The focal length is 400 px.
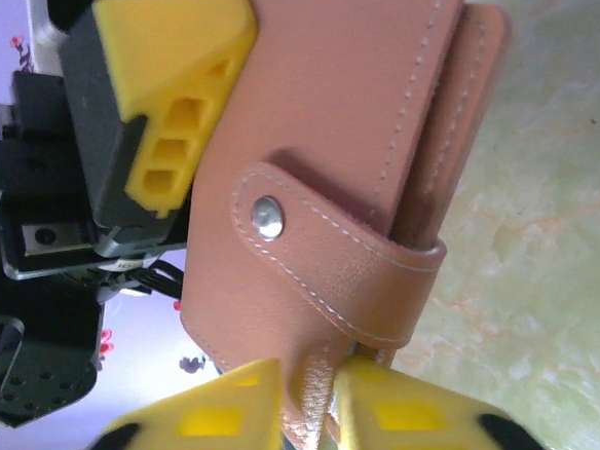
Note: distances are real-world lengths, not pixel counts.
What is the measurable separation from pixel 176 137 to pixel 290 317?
0.180 feet

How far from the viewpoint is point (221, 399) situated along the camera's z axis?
0.072 metres

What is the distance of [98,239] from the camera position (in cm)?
12.9

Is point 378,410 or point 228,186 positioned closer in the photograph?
point 378,410

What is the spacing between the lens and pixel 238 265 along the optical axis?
0.352 ft

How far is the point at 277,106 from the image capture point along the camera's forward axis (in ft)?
0.304

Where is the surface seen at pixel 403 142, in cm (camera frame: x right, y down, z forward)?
(1.8, -1.4, 7.0)

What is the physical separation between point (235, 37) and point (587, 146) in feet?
0.577

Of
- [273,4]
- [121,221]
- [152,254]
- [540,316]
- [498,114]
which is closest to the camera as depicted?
[273,4]

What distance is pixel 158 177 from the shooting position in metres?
0.113

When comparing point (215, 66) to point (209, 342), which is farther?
point (209, 342)

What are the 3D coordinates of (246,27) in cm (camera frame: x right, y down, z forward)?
(-1.3, -4.8, 9.6)

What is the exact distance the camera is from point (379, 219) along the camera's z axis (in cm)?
7.4

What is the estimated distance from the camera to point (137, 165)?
104 mm

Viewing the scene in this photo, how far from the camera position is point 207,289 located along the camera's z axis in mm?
121

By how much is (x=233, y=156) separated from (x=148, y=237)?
0.045 m

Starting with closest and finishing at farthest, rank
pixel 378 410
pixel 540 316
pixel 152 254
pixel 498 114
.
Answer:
1. pixel 378 410
2. pixel 152 254
3. pixel 540 316
4. pixel 498 114

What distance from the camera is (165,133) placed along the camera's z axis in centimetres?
10.1

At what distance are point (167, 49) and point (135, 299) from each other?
63.3cm

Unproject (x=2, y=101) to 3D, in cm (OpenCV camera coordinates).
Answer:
(-40.4, -16.8, 53.5)

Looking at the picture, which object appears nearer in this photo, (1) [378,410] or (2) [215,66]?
(1) [378,410]

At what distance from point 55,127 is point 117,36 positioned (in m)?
0.057

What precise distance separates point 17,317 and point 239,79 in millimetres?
190
